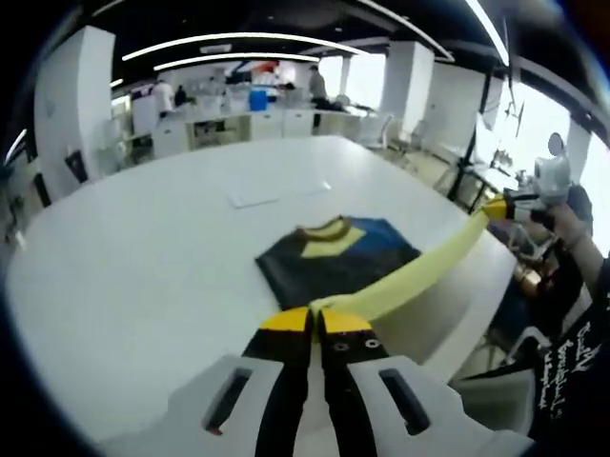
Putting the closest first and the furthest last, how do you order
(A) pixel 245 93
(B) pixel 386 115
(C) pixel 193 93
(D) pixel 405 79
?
1. (A) pixel 245 93
2. (B) pixel 386 115
3. (D) pixel 405 79
4. (C) pixel 193 93

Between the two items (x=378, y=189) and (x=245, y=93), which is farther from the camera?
(x=245, y=93)

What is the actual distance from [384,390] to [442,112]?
511.2 centimetres

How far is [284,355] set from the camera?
68 millimetres

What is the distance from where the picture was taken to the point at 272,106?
256.8 cm

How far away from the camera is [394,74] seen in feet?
10.59

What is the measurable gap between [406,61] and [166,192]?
4.62 meters

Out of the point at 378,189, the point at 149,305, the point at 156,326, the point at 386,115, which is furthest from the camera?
the point at 386,115

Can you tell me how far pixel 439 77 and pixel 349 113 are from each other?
3.08 metres

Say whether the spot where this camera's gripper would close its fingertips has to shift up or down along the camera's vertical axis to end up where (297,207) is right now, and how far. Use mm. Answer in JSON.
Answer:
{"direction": "up", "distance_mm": 94}

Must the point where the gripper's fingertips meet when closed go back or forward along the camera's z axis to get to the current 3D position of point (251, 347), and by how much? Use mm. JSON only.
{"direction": "back", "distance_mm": 52}

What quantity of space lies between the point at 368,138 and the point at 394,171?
1.90m

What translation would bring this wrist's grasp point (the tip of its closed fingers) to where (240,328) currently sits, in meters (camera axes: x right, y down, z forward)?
(-0.106, 0.108, 0.138)

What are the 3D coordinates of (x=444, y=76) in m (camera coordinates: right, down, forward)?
(3.018, -3.361, 2.931)

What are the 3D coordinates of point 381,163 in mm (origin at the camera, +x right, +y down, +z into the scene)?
(327, -285, 888)

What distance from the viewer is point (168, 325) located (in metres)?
0.24

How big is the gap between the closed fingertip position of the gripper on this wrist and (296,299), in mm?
193

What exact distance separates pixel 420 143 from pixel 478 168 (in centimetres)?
288.0

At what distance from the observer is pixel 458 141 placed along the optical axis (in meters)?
3.27

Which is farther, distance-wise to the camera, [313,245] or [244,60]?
[244,60]

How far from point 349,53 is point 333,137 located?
553.6 centimetres

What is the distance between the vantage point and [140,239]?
1.202 feet

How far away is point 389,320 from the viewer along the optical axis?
0.29 meters

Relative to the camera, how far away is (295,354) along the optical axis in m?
0.07

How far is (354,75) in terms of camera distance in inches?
178.03

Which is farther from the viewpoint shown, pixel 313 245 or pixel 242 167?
pixel 242 167

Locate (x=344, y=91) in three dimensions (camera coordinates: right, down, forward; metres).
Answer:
(0.937, -3.858, 4.970)
